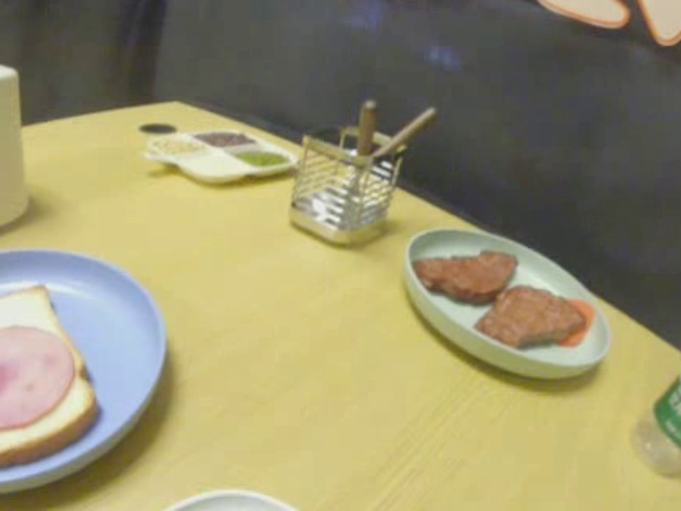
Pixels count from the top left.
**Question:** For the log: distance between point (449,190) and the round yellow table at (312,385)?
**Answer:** Approximately 50.1 cm.

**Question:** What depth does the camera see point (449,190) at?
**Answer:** It's about 75.2 cm away.

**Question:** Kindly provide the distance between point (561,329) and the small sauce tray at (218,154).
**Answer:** Looks like 45.3 cm.

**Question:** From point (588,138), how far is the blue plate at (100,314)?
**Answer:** The distance is about 60.5 cm.

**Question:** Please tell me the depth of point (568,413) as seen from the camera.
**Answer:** 36.1 cm or so.

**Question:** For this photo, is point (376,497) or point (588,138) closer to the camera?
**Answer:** The closer one is point (376,497).

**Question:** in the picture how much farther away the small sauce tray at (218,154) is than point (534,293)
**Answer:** It's 16.7 cm deeper.

